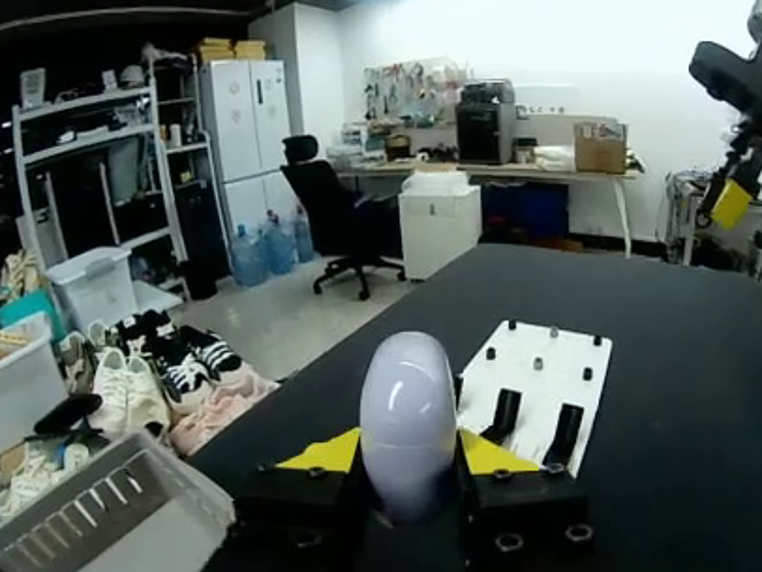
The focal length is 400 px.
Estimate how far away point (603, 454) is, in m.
0.313
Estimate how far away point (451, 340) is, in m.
0.534
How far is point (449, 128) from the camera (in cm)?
332.9
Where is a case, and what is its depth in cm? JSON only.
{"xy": [408, 402], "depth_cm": 9.5}
